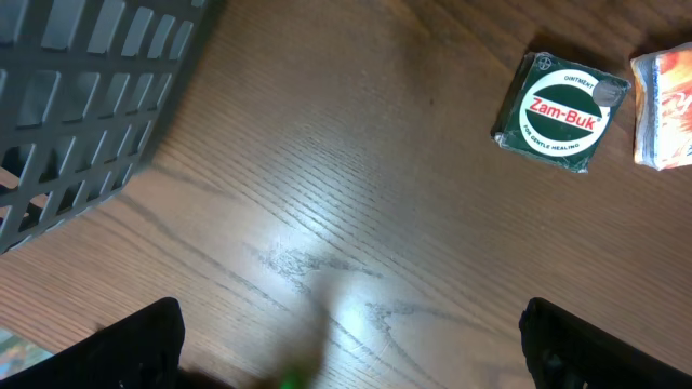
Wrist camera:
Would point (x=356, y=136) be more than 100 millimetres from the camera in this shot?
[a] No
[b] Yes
[b] Yes
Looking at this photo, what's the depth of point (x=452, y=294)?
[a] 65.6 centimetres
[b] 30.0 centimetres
[b] 30.0 centimetres
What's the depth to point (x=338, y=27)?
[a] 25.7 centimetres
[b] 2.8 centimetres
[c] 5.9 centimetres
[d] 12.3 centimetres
[a] 25.7 centimetres
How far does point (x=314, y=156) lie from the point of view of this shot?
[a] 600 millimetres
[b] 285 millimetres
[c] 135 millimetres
[b] 285 millimetres
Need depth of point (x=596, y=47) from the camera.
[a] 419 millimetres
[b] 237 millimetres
[b] 237 millimetres
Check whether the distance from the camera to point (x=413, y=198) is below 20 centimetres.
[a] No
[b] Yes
[a] No
